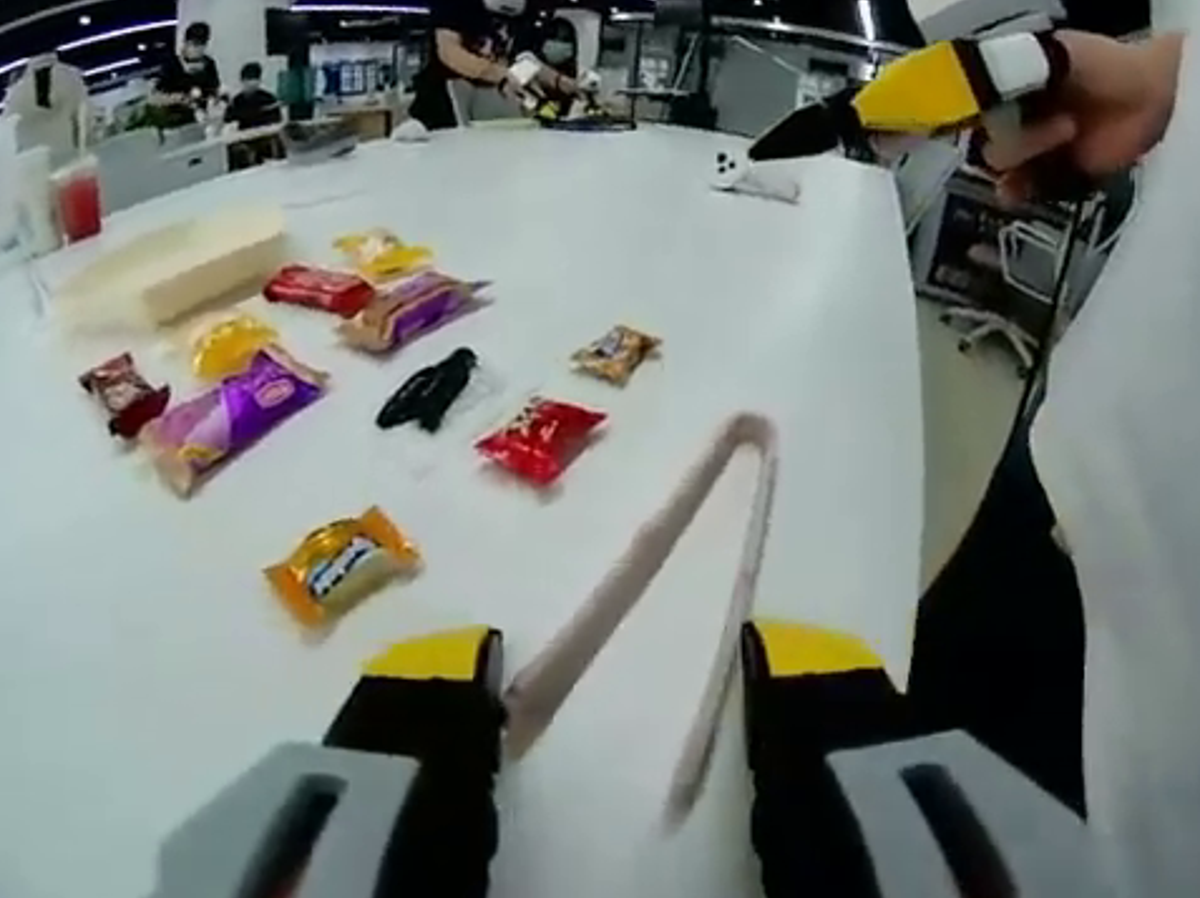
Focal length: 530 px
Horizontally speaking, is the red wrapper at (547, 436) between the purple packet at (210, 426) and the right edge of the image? yes
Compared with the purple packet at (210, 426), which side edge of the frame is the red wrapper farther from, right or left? left
